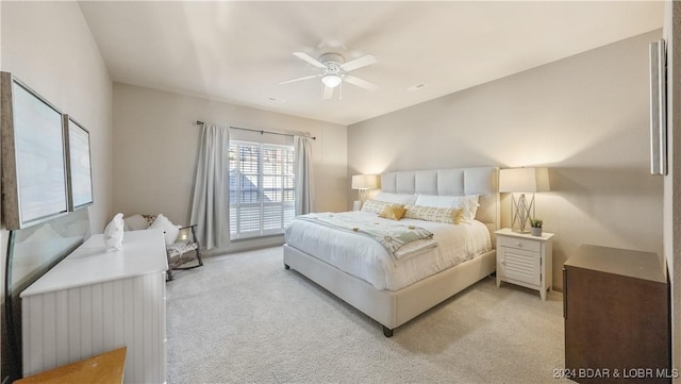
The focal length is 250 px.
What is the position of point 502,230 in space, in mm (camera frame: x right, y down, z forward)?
(2043, 482, 3133)

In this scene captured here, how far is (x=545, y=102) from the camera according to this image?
2975 millimetres

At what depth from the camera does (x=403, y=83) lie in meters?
3.53

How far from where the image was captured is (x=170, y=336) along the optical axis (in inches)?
80.0

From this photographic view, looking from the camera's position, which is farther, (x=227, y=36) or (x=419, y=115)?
(x=419, y=115)

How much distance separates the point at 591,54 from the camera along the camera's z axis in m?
2.65

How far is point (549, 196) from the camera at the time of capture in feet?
9.74

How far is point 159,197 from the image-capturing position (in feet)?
12.5

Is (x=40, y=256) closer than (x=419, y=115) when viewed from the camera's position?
Yes

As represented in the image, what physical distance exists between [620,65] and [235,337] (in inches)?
175

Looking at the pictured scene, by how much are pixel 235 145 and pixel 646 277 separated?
4928 mm

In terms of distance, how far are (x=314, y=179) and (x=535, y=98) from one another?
12.8ft

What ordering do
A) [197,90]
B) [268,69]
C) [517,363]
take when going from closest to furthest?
[517,363] < [268,69] < [197,90]

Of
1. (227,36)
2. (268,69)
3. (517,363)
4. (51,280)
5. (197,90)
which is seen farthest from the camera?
(197,90)

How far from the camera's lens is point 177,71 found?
3.18 meters

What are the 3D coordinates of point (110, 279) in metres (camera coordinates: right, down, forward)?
(-1.08, 0.41, 1.17)

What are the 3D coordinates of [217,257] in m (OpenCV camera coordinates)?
(-2.05, 1.10, 4.15)

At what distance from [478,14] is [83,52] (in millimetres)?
3413

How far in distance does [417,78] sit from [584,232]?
2.64 m

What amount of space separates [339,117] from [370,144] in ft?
2.85

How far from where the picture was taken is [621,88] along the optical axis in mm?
2488

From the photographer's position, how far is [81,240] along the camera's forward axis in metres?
1.92
